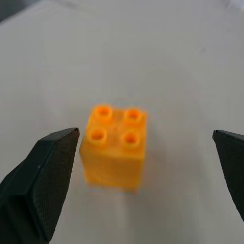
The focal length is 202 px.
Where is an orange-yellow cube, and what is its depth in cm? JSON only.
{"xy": [115, 147], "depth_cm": 9.7}
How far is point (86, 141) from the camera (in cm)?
9.9
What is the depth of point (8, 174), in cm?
6.2
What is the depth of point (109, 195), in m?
0.11
